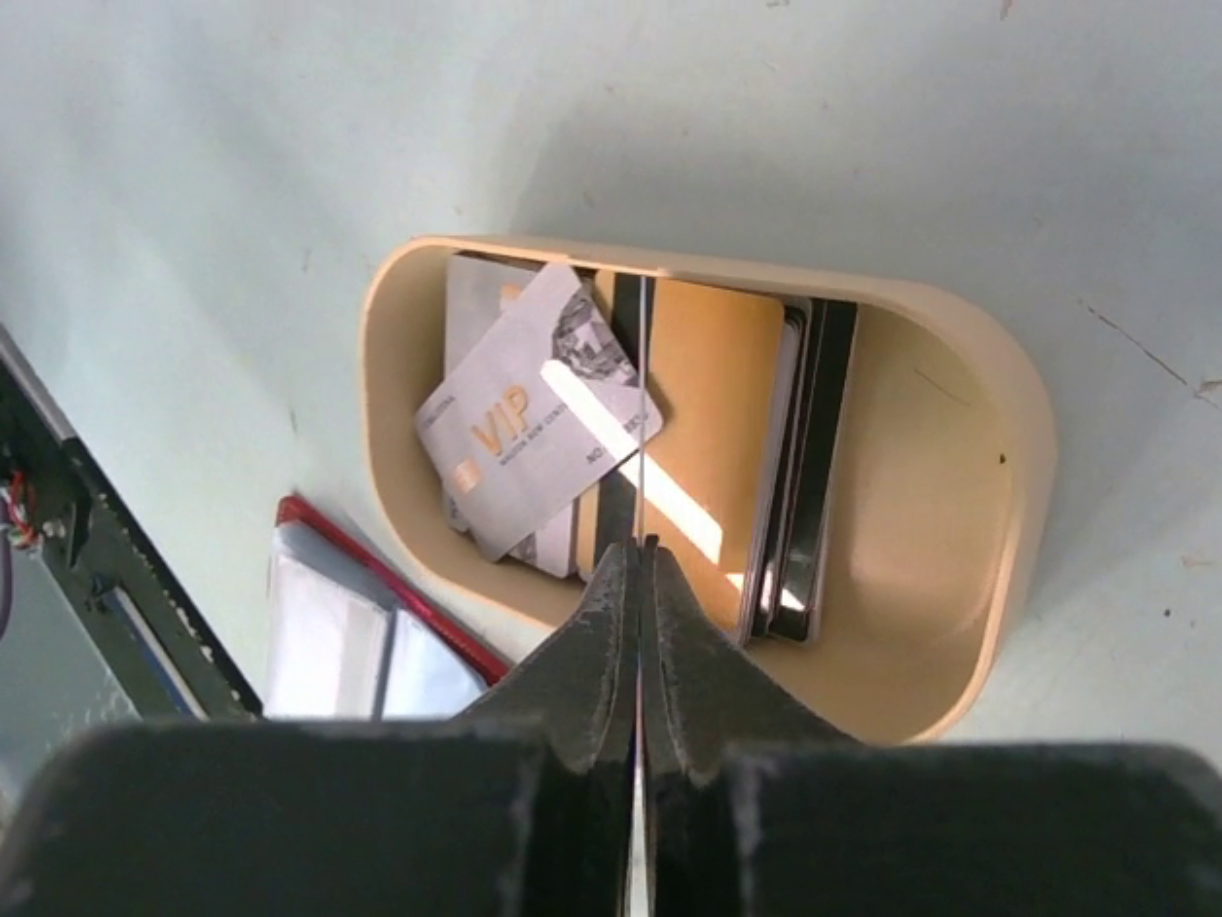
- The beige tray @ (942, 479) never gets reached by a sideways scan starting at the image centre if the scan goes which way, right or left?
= left
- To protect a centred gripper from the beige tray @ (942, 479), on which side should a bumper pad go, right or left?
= right
